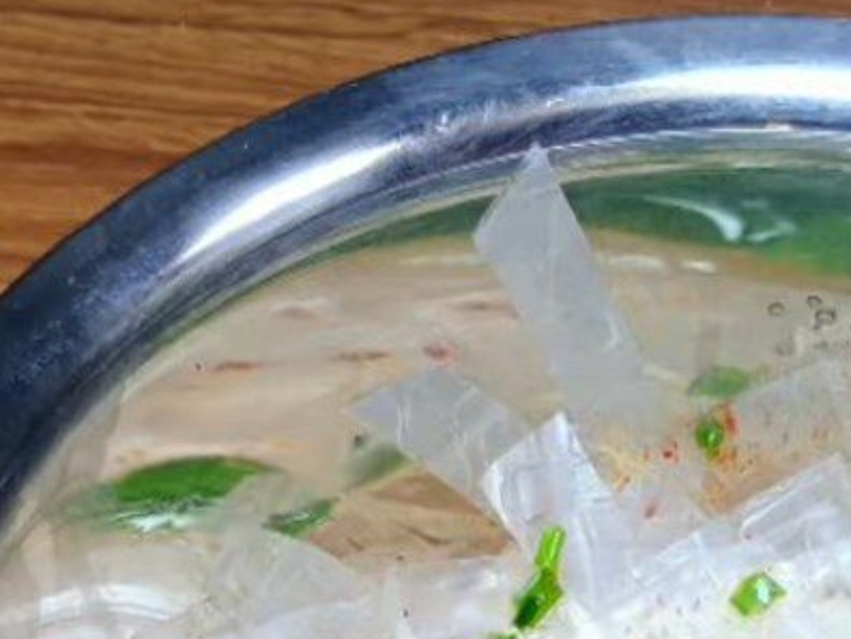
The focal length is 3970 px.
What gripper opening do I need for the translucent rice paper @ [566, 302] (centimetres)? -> 1.5
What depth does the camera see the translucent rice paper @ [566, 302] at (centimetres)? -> 64.3
